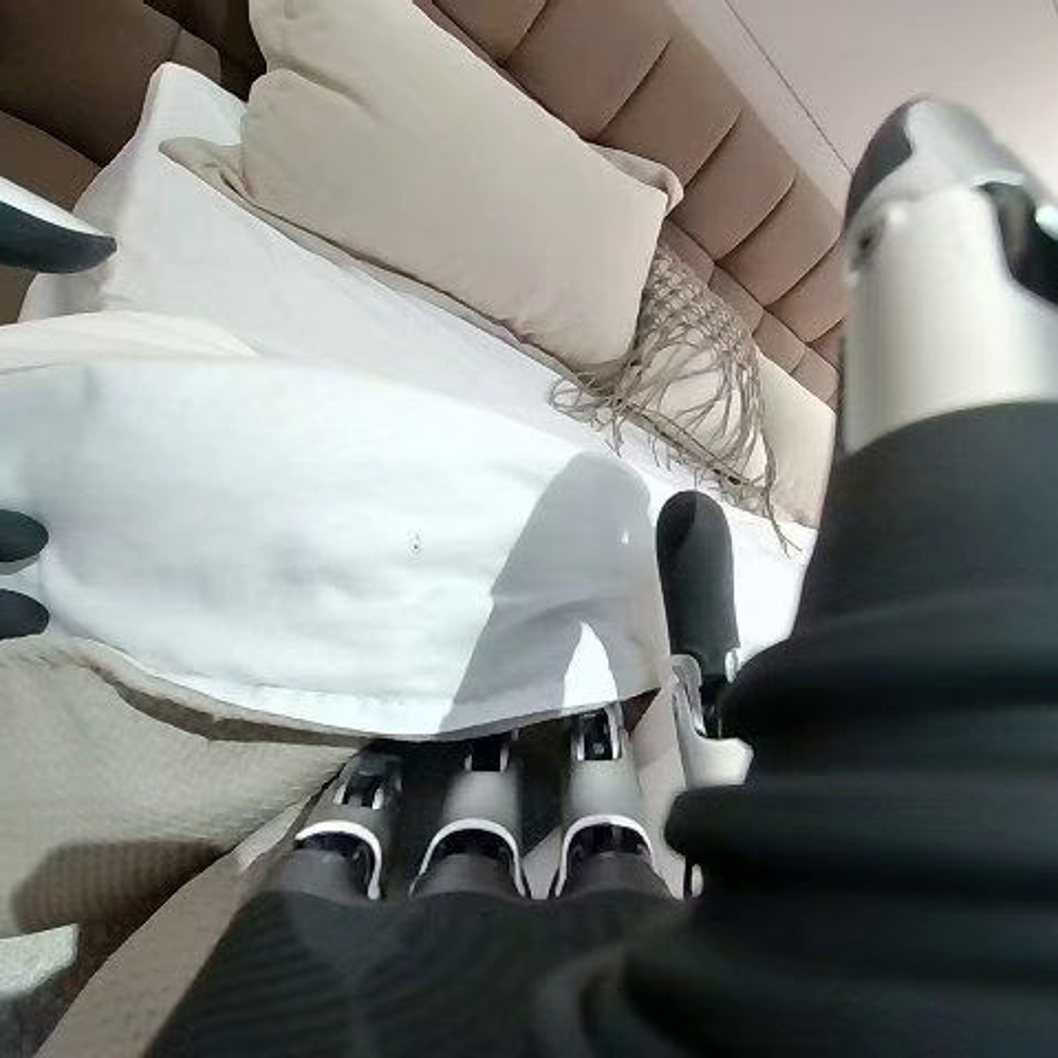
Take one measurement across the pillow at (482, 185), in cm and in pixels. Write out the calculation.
True span ≈ 54.1 cm
Endpoints: (269, 70), (644, 272)
Span in the image = √((644 - 269)² + (272 - 70)²) = 426 px
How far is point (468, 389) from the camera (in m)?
0.74
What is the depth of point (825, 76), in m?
1.23
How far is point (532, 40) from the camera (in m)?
0.93
